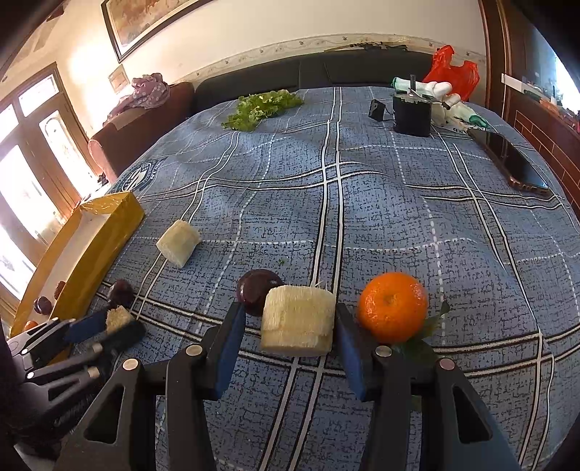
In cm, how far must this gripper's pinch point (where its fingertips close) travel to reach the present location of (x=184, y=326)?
7.8

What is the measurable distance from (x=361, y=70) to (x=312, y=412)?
1468 millimetres

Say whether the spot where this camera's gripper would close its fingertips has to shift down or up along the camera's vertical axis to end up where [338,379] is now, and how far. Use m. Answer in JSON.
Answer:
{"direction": "down", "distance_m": 0.032}

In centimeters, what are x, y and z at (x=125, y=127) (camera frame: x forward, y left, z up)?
(95.2, 100.1, 76.4)

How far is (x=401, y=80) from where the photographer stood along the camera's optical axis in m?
0.232

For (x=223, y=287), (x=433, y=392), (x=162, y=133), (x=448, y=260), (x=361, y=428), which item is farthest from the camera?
(x=162, y=133)

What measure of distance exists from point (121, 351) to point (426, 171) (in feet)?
1.085

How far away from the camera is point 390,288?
96mm

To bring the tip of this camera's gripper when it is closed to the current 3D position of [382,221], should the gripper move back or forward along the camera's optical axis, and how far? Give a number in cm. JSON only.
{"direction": "forward", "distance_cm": 2.6}

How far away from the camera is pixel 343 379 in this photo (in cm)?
10.1

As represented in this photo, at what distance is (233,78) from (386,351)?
5.575 feet

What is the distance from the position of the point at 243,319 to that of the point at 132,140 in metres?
1.519

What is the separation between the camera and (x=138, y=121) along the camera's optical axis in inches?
40.14

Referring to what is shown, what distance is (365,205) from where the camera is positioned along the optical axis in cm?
16.8

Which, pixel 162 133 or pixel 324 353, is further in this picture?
pixel 162 133

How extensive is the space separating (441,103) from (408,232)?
0.202m

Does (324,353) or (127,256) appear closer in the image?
(324,353)

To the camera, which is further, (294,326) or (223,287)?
(223,287)

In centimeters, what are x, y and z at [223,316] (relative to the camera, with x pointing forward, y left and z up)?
(14.1, 4.3, -4.5)

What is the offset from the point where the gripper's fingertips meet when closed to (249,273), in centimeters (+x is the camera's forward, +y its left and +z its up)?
(0.4, 2.3, 2.2)

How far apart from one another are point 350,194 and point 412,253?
0.073m

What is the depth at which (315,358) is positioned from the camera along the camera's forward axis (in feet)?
0.366

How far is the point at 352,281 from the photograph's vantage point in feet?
0.445

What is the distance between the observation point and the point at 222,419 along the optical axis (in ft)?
0.314

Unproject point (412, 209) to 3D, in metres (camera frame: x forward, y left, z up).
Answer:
(0.141, -0.091, 0.030)

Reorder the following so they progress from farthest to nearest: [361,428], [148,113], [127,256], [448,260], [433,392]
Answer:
1. [148,113]
2. [127,256]
3. [448,260]
4. [361,428]
5. [433,392]

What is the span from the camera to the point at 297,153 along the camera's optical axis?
0.741 feet
